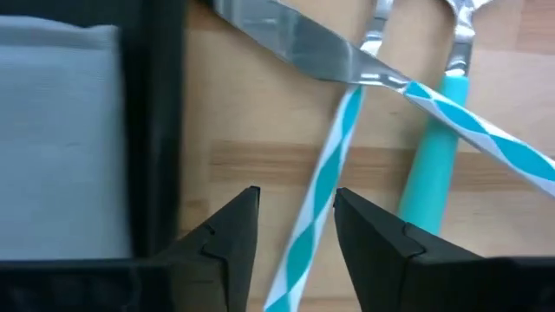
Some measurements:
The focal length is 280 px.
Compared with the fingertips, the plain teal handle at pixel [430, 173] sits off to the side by 5.1 centimeters to the right.
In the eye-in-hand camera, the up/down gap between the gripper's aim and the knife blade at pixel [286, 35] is 6.1 centimeters up.
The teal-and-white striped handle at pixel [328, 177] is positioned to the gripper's right.
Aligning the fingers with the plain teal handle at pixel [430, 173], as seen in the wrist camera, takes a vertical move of 1.0 centimeters up.
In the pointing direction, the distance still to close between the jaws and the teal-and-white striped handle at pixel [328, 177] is 1.7 centimeters.
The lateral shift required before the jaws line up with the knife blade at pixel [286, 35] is 0.6 centimeters to the left.
